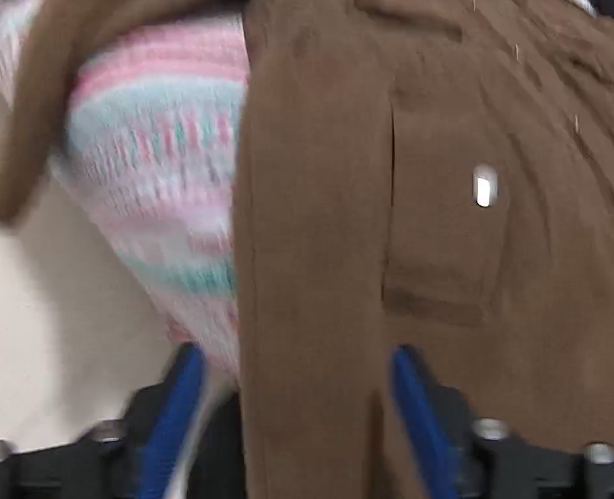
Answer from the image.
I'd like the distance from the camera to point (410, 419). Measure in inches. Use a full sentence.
Looking through the camera, point (410, 419) is about 3.7in away.
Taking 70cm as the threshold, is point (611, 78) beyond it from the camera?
No.
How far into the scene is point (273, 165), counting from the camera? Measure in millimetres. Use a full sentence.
Point (273, 165) lies at roughly 188mm from the camera.
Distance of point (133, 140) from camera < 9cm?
No.
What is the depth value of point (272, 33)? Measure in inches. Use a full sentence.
The depth of point (272, 33) is 9.8in.
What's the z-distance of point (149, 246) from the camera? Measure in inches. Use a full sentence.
The depth of point (149, 246) is 9.0in.
